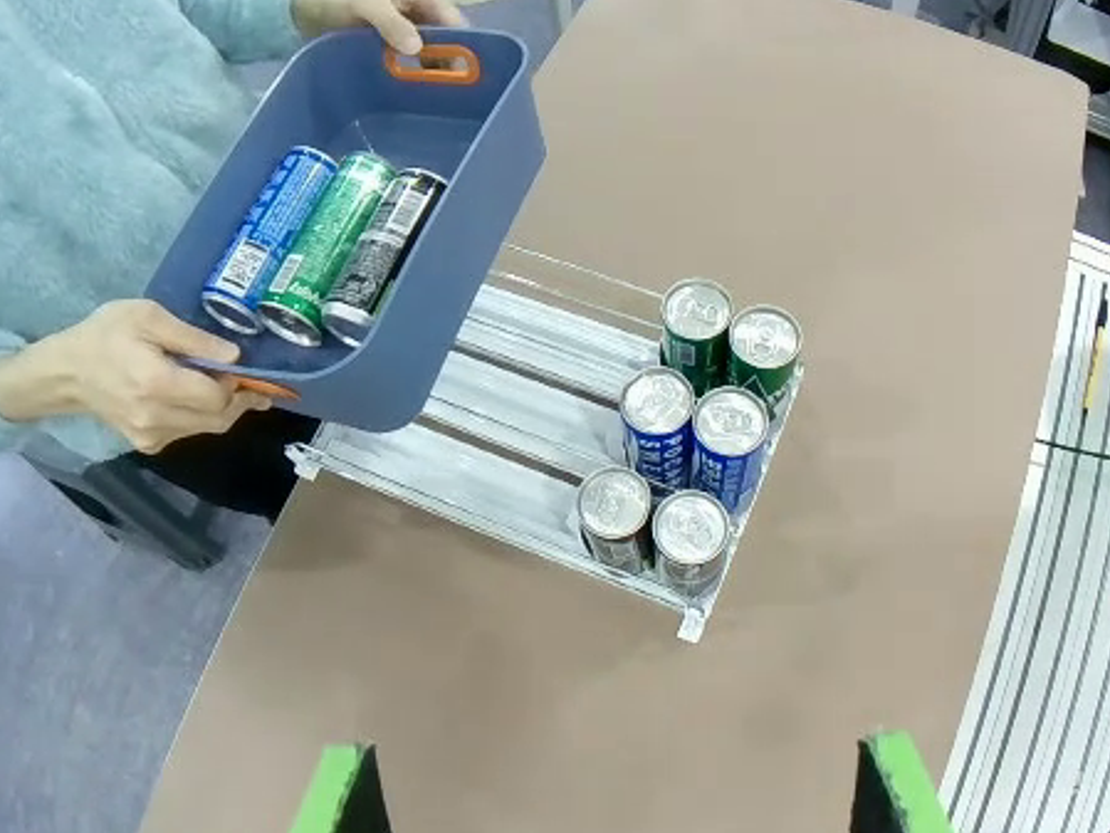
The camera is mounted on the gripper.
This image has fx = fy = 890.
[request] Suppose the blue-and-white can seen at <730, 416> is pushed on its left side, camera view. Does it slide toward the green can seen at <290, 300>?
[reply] no
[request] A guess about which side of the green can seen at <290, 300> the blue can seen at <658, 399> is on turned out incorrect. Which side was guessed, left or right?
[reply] left
